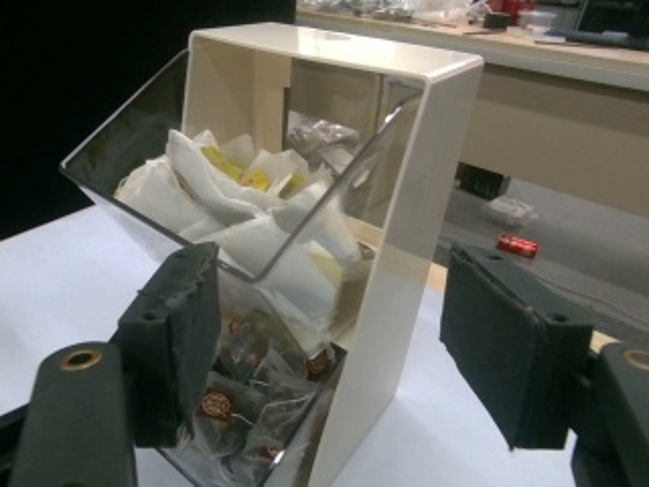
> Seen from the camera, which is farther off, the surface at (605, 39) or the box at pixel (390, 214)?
Farther: the surface at (605, 39)
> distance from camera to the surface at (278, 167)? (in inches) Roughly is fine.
That's 9 inches.
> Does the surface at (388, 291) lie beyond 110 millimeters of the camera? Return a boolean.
true
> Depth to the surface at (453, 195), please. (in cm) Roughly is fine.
Approximately 202 centimeters.
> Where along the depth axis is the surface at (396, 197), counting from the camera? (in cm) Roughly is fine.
Approximately 19 centimeters.
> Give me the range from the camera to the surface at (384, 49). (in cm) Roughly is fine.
21 centimeters from the camera.
